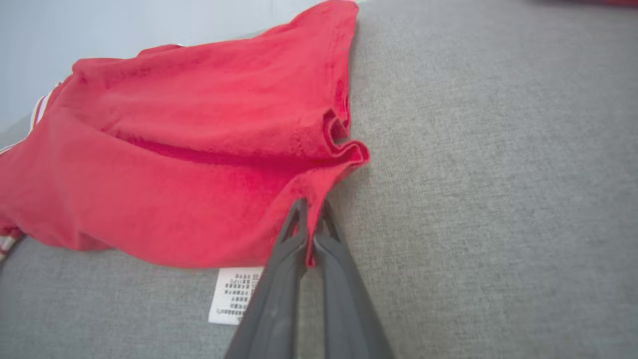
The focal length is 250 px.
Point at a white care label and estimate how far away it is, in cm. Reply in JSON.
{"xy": [232, 294], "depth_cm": 11.8}
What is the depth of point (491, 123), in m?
0.132
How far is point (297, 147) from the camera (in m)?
0.126
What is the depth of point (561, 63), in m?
0.146
